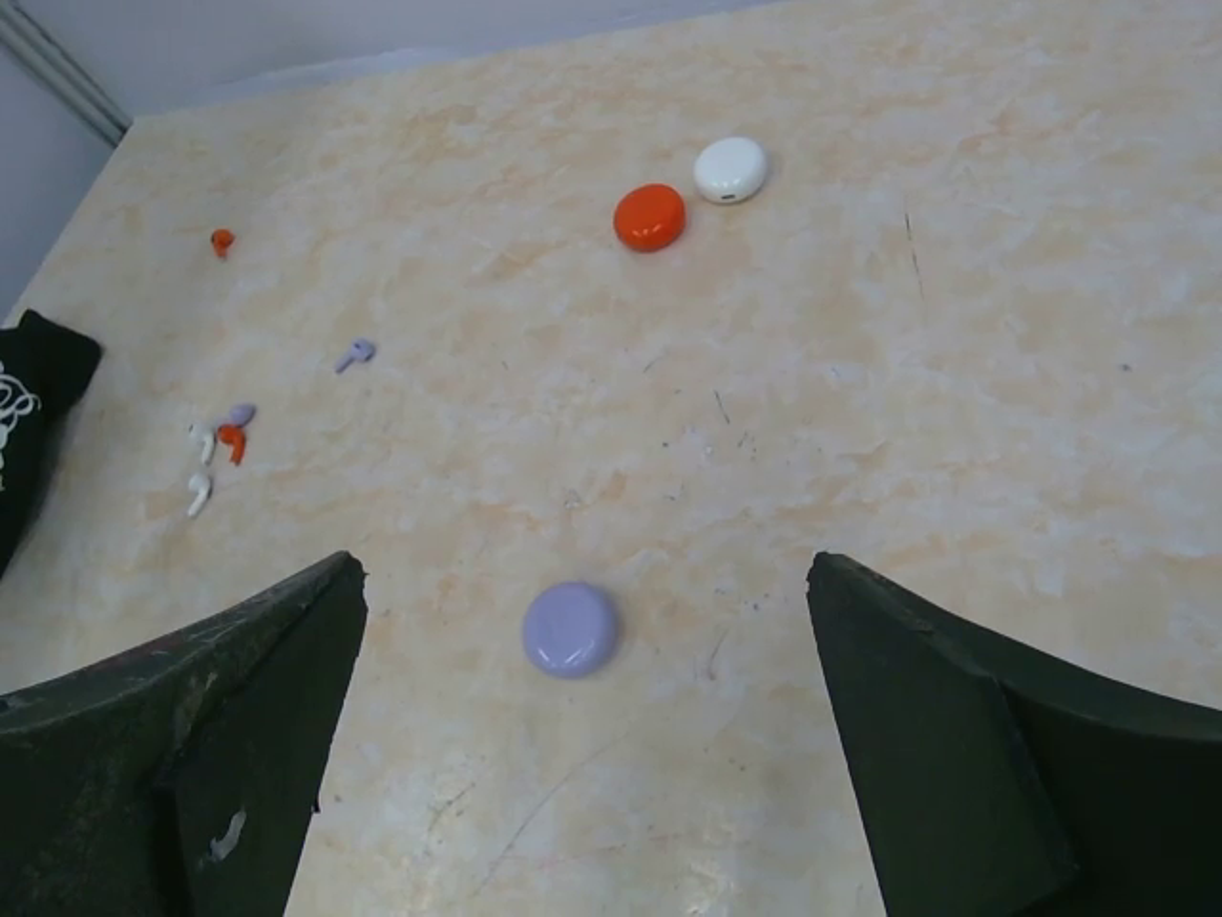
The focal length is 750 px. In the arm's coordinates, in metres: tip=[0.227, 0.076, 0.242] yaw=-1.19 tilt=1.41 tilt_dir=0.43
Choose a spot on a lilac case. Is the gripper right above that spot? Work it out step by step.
Lilac case: at (569, 629)
Where the gripper would land: (755, 755)
Gap right in the picture: about -0.084 m
Gap up in the picture: about 0.062 m
Picture right, in the arm's axes = (cos(yaw), sin(yaw)) = (cos(-1.19), sin(-1.19)) = (0.372, -0.928)
Picture up, in the arm's axes = (-sin(yaw), cos(yaw)) = (0.928, 0.372)
Move = gap right * picture right + gap up * picture up = -0.084 * (0.372, -0.928) + 0.062 * (0.928, 0.372) = (0.026, 0.101) m
Goal = tip + move = (0.227, 0.076) + (0.026, 0.101) = (0.253, 0.177) m
Length of the move = sqrt(0.026^2 + 0.101^2) = 0.104 m
Lined up (within 0.02 m)? 0.104 >= 0.02, so no
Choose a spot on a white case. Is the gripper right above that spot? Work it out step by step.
White case: at (728, 170)
Where the gripper would land: (755, 755)
Gap right in the picture: about 0.022 m (measured parallel to the ground, though from here the point appears left of the landing spot)
Gap up in the picture: about 0.357 m
Picture right, in the arm's axes = (cos(yaw), sin(yaw)) = (cos(-1.19), sin(-1.19)) = (0.372, -0.928)
Picture up, in the arm's axes = (-sin(yaw), cos(yaw)) = (0.928, 0.372)
Move = gap right * picture right + gap up * picture up = 0.022 * (0.372, -0.928) + 0.357 * (0.928, 0.372) = (0.339, 0.112) m
Goal = tip + move = (0.227, 0.076) + (0.339, 0.112) = (0.566, 0.188) m
Length of the move = sqrt(0.339^2 + 0.112^2) = 0.357 m
Lined up (within 0.02 m)? 0.357 >= 0.02, so no
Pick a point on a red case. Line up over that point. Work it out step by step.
Red case: at (652, 216)
Where the gripper would land: (755, 755)
Gap right in the picture: about -0.030 m
Gap up in the picture: about 0.331 m
Picture right, in the arm's axes = (cos(yaw), sin(yaw)) = (cos(-1.19), sin(-1.19)) = (0.372, -0.928)
Picture up, in the arm's axes = (-sin(yaw), cos(yaw)) = (0.928, 0.372)
Move = gap right * picture right + gap up * picture up = -0.030 * (0.372, -0.928) + 0.331 * (0.928, 0.372) = (0.296, 0.151) m
Goal = tip + move = (0.227, 0.076) + (0.296, 0.151) = (0.523, 0.227) m
Length of the move = sqrt(0.296^2 + 0.151^2) = 0.332 m
Already lined up (within 0.02 m)? 0.332 >= 0.02, so no
